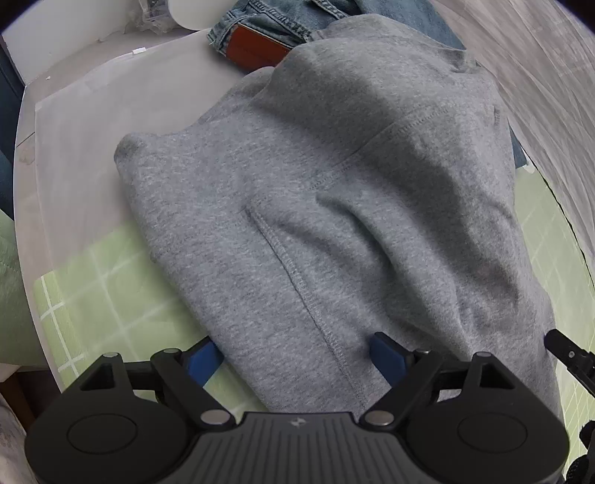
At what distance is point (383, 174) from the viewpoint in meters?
0.147

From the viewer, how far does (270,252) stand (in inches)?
5.83

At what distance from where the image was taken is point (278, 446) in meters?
0.052

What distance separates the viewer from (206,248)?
0.451ft

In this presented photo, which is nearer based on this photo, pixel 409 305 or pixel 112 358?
pixel 112 358

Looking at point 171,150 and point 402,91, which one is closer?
point 402,91

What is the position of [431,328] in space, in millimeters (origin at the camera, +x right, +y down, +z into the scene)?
(73, 30, 136)

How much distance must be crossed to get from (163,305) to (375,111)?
0.166 m

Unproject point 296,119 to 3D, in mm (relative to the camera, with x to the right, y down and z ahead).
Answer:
(0, -99, 162)

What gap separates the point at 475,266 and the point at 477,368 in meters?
0.076

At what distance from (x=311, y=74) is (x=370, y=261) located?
120mm

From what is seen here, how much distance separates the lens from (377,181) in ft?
0.493

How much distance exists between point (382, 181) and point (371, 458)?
141 millimetres

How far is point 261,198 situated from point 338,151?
0.179 feet

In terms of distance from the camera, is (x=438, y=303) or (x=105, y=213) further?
(x=105, y=213)

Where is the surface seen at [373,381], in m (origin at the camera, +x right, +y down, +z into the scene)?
(0.042, 0.060, 0.141)

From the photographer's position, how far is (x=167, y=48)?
208 mm

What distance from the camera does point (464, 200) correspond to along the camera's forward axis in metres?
0.125

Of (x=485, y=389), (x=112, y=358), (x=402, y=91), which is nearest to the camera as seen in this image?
(x=485, y=389)

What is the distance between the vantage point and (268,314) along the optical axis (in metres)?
0.136

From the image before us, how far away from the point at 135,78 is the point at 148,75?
0.014 m

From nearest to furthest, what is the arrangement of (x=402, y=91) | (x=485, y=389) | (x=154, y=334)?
1. (x=485, y=389)
2. (x=402, y=91)
3. (x=154, y=334)

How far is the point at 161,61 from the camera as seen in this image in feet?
0.664
